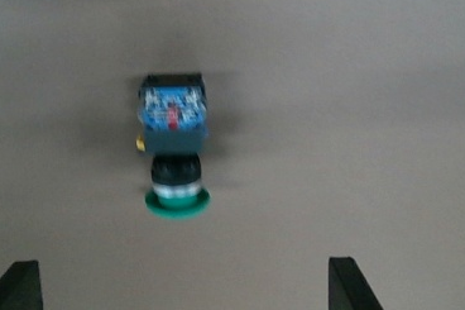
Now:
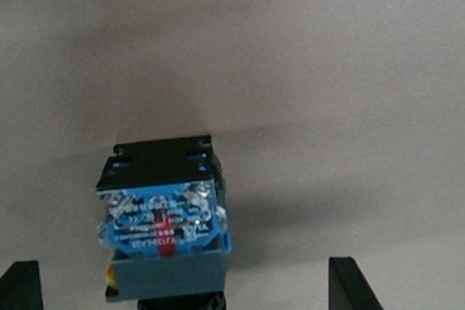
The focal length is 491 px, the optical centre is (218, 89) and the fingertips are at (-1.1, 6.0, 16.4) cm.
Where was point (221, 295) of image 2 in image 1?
[198, 159]
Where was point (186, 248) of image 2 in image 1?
[183, 126]
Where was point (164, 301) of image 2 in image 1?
[168, 156]
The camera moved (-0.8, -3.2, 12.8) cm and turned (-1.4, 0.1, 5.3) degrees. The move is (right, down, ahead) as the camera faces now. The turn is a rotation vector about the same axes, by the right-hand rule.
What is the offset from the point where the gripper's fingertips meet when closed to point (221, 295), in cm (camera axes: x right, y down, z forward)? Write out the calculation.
Match in image 1: (198, 159)
Lens distortion: small
Corrected for the turn = (198, 159) rotated by (1.4, -0.1, -5.3) degrees = (203, 148)
Disparity in y = 148 - 295 = -147 px
Pixels from centre = 148 - 89 = 59 px
Depth = (focal length * move down - pixels from centre * move ahead) / disparity = (491 * (-3.2) - 59 * 12.8) / (-147) = (-1571.2 - 755.2) / (-147) = -2326.4 / (-147) = 15.8 cm
Right of the camera = (x - centre x) * depth / focal length = (221 - 218) * 15.8 / 491 = 0.1 cm
Down from the camera = (y - centre y) * depth / focal length = (295 - 89) * 15.8 / 491 = 6.6 cm
From the fingertips = (right, down, depth) - fingertips = (0.1, 6.6, 15.8) - (-1.1, 6.0, 16.4) = (1.2, 0.6, -0.6) cm
Is that point where the fingertips would close? yes
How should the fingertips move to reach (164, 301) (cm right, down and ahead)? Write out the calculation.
Match in image 1: (168, 156)
Lens distortion: small
Corrected for the turn = (168, 156) rotated by (1.4, -0.1, -5.3) degrees = (173, 148)
Disparity in y = 148 - 301 = -153 px
Pixels from centre = 148 - 89 = 59 px
Depth = (focal length * move down - pixels from centre * move ahead) / disparity = (491 * (-3.2) - 59 * 12.8) / (-153) = (-1571.2 - 755.2) / (-153) = -2326.4 / (-153) = 15.2 cm
Right of the camera = (x - centre x) * depth / focal length = (164 - 218) * 15.2 / 491 = -1.7 cm
Down from the camera = (y - centre y) * depth / focal length = (301 - 89) * 15.2 / 491 = 6.6 cm
From the fingertips = (right, down, depth) - fingertips = (-1.7, 6.6, 15.2) - (-1.1, 6.0, 16.4) = (-0.6, 0.6, -1.2) cm
Is that point where the fingertips would close? yes
